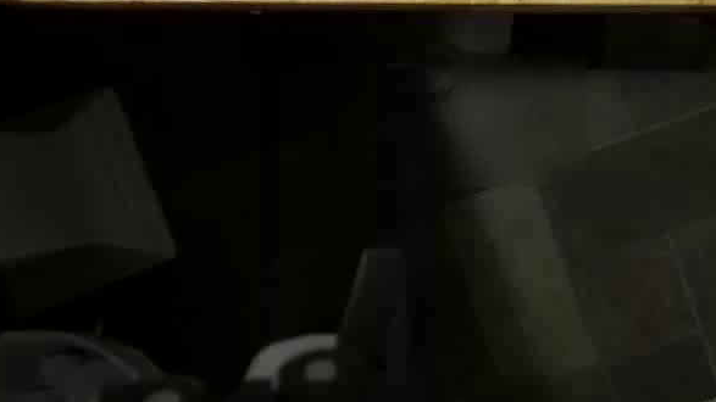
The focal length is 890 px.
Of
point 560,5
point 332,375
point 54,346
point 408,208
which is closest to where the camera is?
point 332,375

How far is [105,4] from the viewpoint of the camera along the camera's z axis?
0.656m

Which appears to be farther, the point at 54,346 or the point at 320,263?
the point at 320,263

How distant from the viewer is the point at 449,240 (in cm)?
146.6

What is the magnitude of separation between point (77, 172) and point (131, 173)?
8.0 cm

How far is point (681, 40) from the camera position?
1.366 metres

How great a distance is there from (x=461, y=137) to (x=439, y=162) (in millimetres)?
55

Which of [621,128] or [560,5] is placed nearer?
[560,5]

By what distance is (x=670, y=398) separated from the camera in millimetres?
1434

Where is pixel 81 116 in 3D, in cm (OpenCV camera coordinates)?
(-42.4, -13.3, 146.3)

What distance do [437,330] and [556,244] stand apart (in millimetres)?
245

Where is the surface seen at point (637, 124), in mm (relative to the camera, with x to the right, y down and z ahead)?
(450, -123, 1395)

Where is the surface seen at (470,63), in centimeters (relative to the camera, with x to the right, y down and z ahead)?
(18.1, -22.1, 142.6)

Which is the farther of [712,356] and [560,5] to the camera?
[712,356]

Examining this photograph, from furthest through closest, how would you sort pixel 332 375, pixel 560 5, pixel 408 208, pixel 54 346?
pixel 408 208, pixel 54 346, pixel 560 5, pixel 332 375

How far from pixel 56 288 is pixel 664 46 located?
3.409ft

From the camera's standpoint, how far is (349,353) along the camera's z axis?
12.4cm

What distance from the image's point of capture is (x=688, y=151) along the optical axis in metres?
1.387

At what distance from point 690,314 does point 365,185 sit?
57.5 centimetres

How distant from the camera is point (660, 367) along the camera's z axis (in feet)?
4.697

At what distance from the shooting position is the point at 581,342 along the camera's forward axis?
4.756 ft

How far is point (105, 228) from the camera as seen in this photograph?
144.0cm

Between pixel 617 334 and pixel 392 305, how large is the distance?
138.2 centimetres
